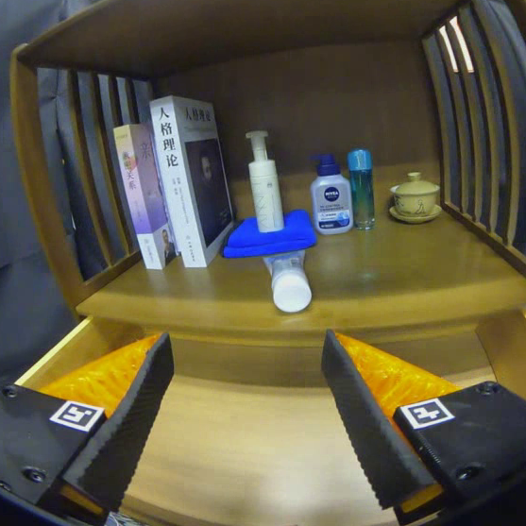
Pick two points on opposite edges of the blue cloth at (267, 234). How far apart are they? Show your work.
True size ≈ 12.6 cm
Edge pixels: (227, 242), (310, 227)
Size in pixels = √((310 - 227)² + (242 - 227)²) = 84 px
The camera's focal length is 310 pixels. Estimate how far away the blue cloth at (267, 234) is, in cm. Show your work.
Depth = focal length · true size / size in pixels = 310 · 12.6 / 84 = 46.5 cm
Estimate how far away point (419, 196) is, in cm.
43.1
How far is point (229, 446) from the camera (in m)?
0.223
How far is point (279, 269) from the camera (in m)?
0.311
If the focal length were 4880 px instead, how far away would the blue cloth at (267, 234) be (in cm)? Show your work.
Depth = focal length · true size / size in pixels = 4880 · 12.6 / 84 = 732.0 cm
